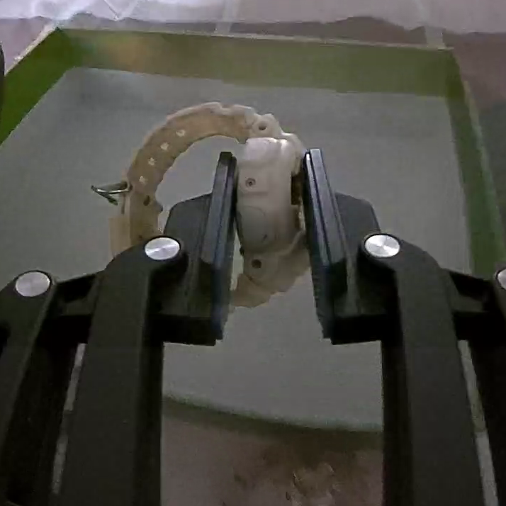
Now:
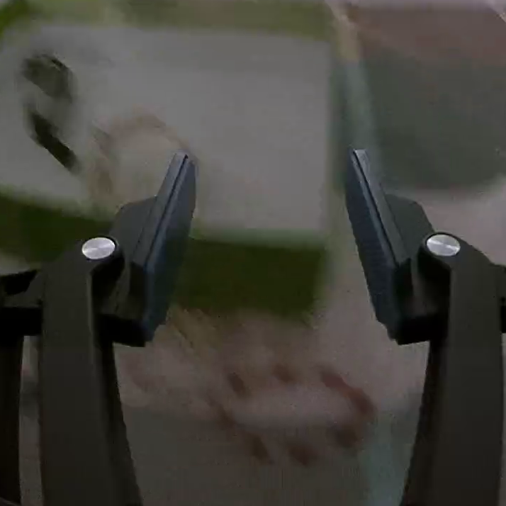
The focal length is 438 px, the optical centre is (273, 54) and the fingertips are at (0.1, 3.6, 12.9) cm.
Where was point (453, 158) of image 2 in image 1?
out of view
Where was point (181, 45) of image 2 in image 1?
[261, 90]
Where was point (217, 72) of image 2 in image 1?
[304, 122]
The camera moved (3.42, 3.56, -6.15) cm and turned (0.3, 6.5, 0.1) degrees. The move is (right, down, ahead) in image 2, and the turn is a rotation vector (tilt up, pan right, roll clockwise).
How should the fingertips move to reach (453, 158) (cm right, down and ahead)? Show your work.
Match in image 1: out of view, so can't triangulate
Estimated depth ~ 28.2 cm
Right of the camera ~ 12.6 cm
Down from the camera ~ 7.3 cm
Offset = (right, down, depth) - fingertips = (12.6, 7.3, 28.2) - (0.1, 3.6, 12.9) = (12.5, 3.7, 15.3) cm
Would the fingertips close on that exact spot? no
